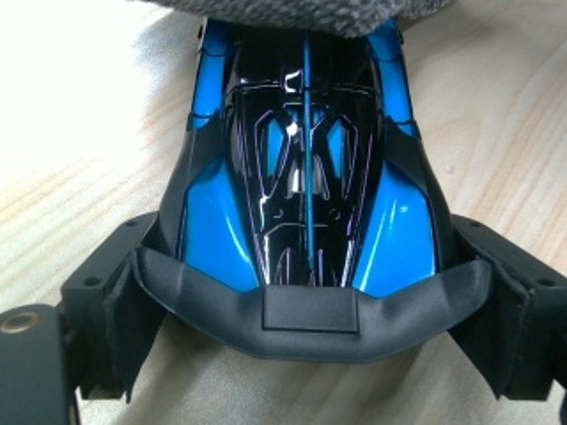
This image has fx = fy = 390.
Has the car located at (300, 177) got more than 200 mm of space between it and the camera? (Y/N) N
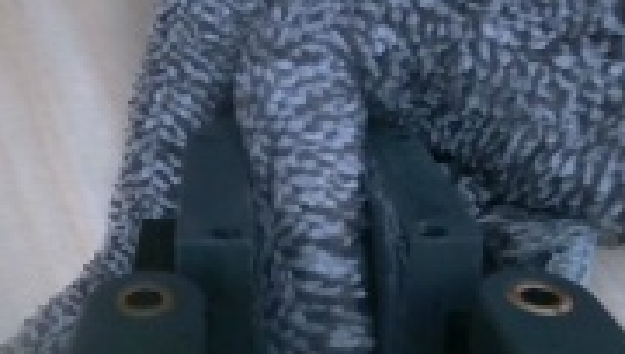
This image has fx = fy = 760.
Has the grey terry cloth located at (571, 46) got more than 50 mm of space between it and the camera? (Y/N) Y
